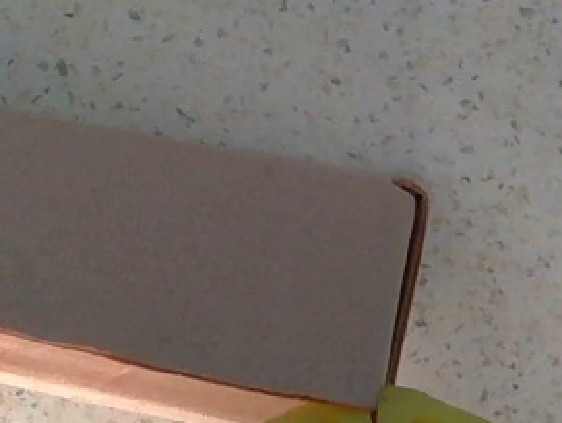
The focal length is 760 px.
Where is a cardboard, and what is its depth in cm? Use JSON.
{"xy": [115, 266], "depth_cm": 10.0}
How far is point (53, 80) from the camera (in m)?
0.226
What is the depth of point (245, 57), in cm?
22.3
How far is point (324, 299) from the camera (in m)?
0.099
